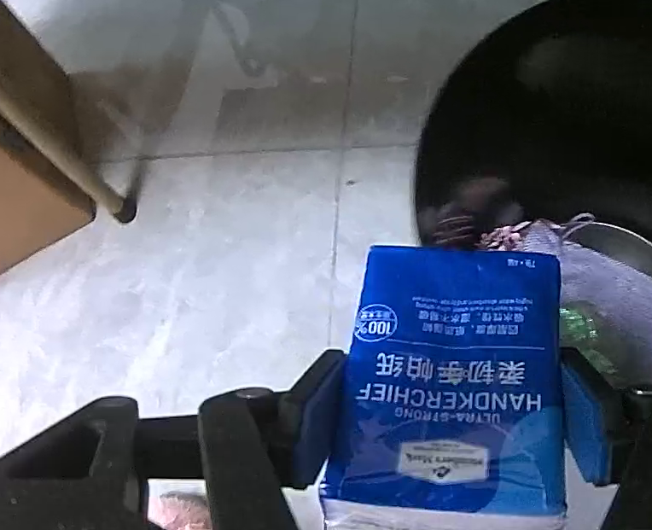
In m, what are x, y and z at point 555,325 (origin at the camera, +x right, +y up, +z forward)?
(0.054, -0.015, 0.146)

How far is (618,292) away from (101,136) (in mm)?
550

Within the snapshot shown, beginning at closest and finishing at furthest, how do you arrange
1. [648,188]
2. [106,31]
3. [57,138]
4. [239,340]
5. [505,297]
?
1. [505,297]
2. [648,188]
3. [57,138]
4. [239,340]
5. [106,31]

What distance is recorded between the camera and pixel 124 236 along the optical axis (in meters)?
0.622

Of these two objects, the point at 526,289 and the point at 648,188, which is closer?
the point at 526,289

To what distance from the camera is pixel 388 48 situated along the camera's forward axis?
618 millimetres

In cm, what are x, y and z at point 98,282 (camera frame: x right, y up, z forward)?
(-22.9, -2.1, 61.3)

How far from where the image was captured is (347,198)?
22.63 inches

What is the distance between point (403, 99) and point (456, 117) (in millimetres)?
314

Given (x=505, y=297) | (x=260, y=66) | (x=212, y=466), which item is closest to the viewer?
(x=212, y=466)

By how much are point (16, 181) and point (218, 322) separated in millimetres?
228

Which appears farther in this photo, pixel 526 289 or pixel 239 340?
pixel 239 340

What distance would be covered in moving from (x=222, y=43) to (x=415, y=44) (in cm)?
21.7

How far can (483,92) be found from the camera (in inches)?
11.73

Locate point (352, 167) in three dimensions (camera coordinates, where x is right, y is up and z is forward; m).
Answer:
(0.024, 0.089, 0.583)

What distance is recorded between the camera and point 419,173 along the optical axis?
26.1cm

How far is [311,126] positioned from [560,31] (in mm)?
343

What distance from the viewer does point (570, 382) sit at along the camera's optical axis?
12.7cm

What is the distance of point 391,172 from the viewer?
0.572 metres

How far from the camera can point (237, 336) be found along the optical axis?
558 mm

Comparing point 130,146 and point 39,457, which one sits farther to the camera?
point 130,146

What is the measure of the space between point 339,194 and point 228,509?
1.688ft

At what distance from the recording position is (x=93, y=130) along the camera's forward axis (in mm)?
679
